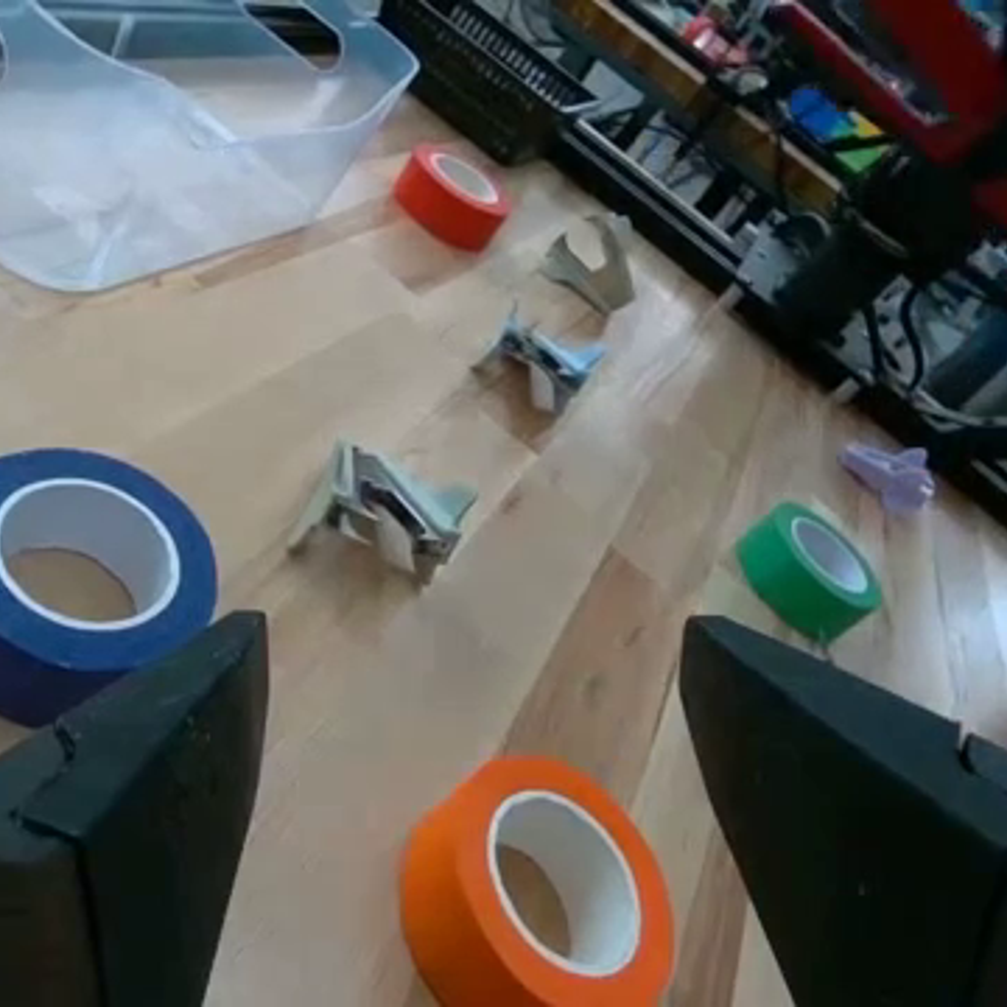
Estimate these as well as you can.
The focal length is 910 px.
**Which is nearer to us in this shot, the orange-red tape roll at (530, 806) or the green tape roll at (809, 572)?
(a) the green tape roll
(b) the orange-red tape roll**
b

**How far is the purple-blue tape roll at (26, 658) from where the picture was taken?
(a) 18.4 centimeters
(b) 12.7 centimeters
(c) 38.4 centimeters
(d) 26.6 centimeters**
a

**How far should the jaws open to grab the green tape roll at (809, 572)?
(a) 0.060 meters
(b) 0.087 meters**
a

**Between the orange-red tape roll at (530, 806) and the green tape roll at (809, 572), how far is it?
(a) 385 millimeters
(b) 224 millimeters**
b

